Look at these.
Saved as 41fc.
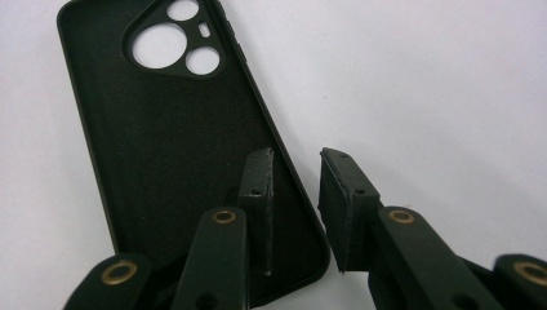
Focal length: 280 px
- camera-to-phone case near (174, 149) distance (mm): 131
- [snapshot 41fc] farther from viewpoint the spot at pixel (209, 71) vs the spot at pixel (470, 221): spot at pixel (209, 71)
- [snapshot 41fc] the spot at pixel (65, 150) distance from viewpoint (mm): 131
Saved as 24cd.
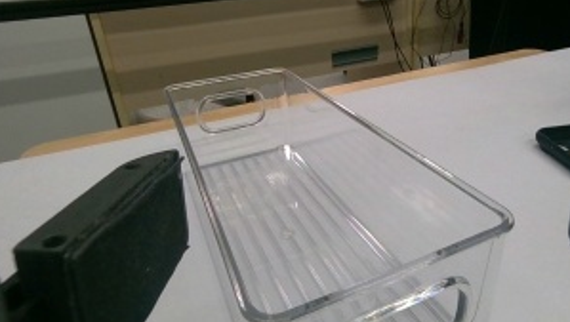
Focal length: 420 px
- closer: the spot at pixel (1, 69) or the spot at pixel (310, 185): spot at pixel (310, 185)
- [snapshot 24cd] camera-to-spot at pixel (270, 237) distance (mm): 269
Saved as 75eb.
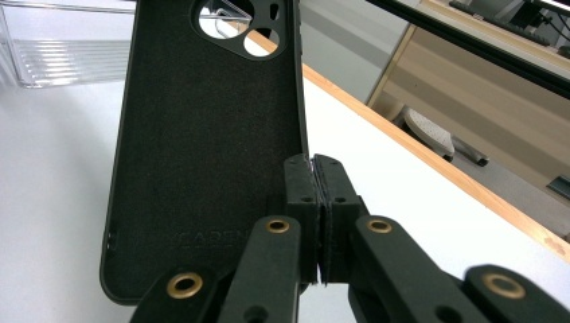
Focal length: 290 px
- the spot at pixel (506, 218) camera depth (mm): 381
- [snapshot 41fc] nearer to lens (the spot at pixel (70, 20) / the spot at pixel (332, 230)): spot at pixel (332, 230)
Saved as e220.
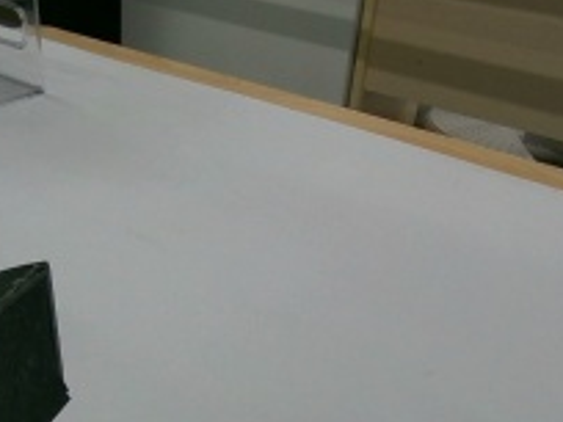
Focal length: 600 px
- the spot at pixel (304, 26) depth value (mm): 1550
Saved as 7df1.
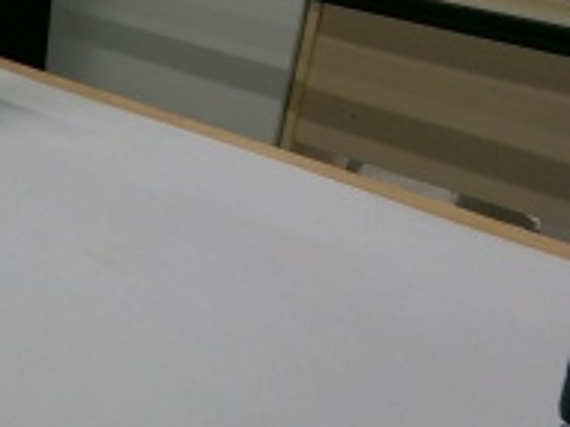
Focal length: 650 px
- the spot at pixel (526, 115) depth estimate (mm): 1416
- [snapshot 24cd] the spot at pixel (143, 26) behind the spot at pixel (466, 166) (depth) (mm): 1037
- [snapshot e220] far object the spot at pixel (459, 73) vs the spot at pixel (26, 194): spot at pixel (459, 73)
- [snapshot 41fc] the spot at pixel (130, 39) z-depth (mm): 150
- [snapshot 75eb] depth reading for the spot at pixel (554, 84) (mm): 793
